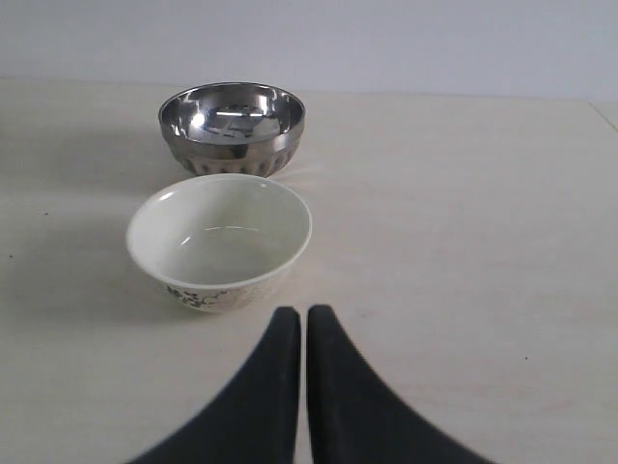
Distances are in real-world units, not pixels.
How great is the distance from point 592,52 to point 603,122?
9.3cm

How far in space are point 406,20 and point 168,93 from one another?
32.5 cm

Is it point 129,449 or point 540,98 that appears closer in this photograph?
point 129,449

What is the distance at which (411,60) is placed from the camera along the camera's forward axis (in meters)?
0.638

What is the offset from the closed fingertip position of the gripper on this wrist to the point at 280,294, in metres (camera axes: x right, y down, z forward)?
(-0.020, 0.030, 0.238)

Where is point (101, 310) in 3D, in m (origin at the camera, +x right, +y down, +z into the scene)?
(-0.146, 0.070, 0.341)

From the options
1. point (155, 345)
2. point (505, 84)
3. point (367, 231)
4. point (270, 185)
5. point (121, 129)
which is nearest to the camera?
point (155, 345)

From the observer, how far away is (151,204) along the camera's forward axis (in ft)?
1.141

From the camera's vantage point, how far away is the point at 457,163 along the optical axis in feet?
1.702

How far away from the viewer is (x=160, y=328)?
1.083 ft

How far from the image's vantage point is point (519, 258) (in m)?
0.399

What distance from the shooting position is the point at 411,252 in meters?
0.400

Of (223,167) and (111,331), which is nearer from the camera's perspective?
(111,331)

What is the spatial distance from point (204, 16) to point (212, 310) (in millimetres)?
438

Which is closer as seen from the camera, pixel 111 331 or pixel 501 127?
pixel 111 331

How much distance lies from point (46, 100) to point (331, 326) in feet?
2.093

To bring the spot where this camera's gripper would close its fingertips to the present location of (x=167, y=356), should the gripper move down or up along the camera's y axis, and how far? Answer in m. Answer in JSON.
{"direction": "down", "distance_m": 0.062}

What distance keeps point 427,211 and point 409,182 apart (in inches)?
1.99

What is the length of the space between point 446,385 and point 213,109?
13.47 inches

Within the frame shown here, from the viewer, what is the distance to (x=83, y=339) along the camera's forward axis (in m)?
0.321

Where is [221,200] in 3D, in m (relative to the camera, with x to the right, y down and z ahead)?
(-0.070, -0.009, 0.388)

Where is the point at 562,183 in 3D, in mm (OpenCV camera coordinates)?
(263, -30, 495)

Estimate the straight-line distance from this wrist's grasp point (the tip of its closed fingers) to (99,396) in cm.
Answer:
22.3

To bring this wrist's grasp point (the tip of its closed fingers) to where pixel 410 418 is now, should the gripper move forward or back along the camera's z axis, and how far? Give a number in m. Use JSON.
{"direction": "back", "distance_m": 0.049}

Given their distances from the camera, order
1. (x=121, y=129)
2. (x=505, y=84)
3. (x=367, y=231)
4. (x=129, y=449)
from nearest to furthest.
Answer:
(x=129, y=449) → (x=367, y=231) → (x=121, y=129) → (x=505, y=84)

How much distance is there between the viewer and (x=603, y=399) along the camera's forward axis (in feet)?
0.976

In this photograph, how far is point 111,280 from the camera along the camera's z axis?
364 mm
